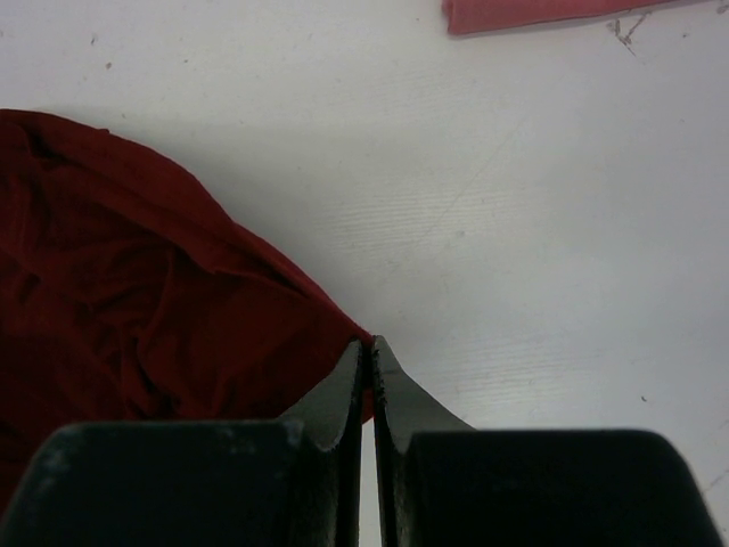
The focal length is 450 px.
What distance separates the spot at column 488, row 300 from the camera? Reply in plain English.
Answer:
14.5 inches or so.
What distance separates the maroon cloth at column 138, row 286 from the camera? Reply in plain English.
Answer:
12.5 inches or so.
What distance separates the spot at column 157, row 70 from the camera? Reply in plain English.
Answer:
15.3 inches or so.
What distance separates the spot at column 650, row 123 from the camera? Reply in plain English.
Answer:
14.0 inches or so.
